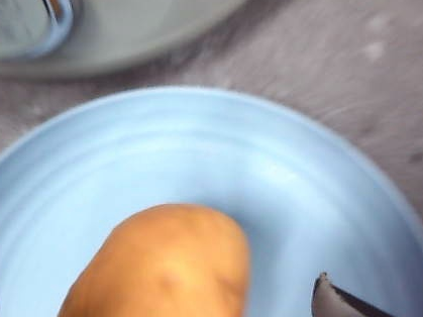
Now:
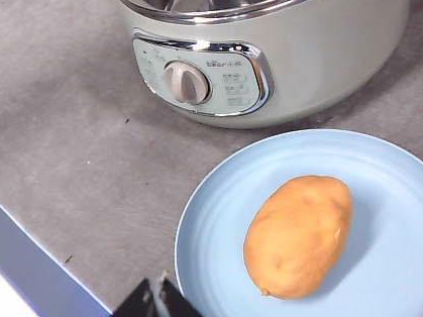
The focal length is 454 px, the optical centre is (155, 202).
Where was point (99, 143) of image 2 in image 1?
out of view
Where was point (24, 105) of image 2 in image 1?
out of view
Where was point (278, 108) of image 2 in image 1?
[98, 45]
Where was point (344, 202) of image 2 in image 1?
[238, 275]
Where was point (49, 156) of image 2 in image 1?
out of view
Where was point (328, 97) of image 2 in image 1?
[195, 22]
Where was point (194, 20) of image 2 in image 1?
out of view
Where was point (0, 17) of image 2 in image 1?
out of view
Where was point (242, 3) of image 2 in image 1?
out of view
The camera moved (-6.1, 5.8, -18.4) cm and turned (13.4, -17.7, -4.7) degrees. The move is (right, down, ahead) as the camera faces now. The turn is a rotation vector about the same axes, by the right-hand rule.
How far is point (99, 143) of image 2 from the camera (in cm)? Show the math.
Match in image 1: out of view, so can't triangulate
Estimated depth ≈ 47.4 cm
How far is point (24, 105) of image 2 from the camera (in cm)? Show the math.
Match in image 1: out of view, so can't triangulate
Estimated depth ≈ 54.4 cm
